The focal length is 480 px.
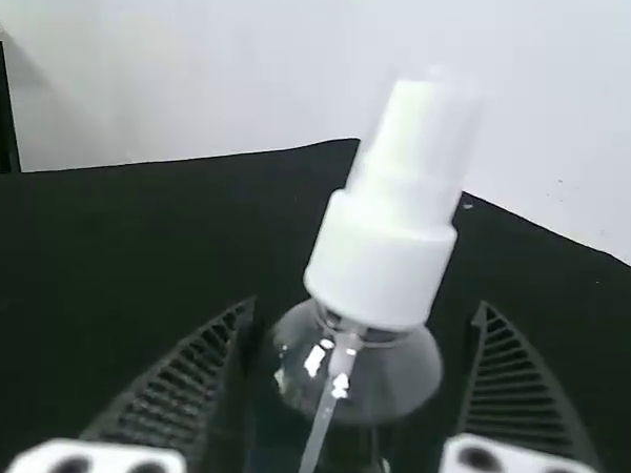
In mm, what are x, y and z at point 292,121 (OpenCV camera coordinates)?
(-32, -161, 662)

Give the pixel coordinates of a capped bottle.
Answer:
(358,373)

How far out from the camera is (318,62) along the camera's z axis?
59.4 centimetres

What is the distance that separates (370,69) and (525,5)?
7.08 inches

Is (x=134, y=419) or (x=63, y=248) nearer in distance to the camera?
(x=134, y=419)

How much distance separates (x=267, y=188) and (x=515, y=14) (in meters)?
0.25

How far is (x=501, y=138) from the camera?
17.41 inches

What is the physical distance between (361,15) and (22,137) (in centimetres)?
135.9

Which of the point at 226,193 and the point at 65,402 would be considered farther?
the point at 226,193

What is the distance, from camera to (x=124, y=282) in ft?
0.82

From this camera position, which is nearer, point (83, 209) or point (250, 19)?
point (83, 209)

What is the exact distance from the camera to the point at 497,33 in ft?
1.37

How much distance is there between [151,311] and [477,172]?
35.0 cm

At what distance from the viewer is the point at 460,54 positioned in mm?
449

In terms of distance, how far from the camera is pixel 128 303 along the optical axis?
23.6 cm

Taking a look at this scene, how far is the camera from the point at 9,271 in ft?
0.81

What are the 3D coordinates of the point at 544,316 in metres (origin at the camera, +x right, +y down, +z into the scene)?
(0.135, 0.047, 0.288)

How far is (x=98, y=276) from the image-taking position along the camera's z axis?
25.2 cm

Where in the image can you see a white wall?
(185, 64)
